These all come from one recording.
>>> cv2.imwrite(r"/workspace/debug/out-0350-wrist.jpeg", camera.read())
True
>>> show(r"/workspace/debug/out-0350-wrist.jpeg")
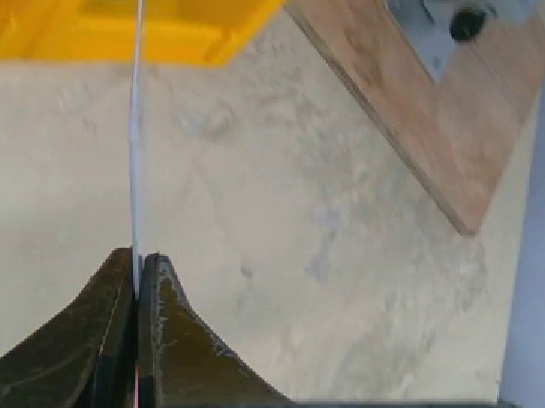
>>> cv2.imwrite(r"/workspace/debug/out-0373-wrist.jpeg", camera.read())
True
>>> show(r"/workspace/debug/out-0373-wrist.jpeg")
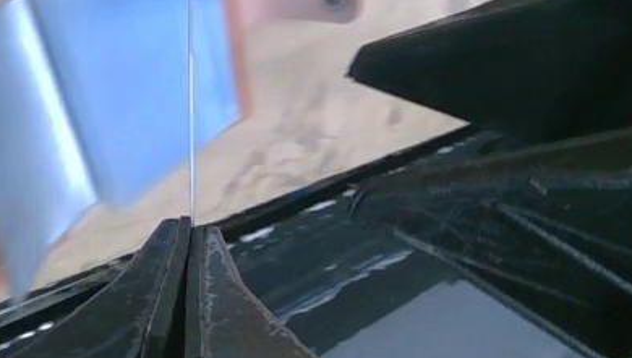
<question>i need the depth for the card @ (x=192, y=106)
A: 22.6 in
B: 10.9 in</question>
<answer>B</answer>
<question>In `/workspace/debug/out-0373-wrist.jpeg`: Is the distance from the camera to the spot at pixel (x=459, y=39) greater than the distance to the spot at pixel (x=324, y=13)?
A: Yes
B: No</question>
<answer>B</answer>
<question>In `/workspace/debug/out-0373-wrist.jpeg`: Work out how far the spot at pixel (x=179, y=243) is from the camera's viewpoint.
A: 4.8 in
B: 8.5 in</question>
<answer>A</answer>
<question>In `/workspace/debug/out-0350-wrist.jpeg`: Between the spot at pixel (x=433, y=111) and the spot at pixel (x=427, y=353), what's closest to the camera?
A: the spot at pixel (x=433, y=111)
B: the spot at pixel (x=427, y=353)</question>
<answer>A</answer>
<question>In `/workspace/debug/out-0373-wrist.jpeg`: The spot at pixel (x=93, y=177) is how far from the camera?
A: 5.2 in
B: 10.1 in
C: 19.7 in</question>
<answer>B</answer>
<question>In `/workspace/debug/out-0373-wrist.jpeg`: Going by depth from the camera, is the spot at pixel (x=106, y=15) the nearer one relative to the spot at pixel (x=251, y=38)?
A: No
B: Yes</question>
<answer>B</answer>
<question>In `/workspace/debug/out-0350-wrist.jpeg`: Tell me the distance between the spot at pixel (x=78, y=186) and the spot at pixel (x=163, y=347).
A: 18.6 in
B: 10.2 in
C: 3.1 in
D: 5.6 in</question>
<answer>B</answer>
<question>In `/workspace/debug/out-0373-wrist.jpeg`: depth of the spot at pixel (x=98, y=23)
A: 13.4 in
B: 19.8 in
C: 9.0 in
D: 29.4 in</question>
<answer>C</answer>
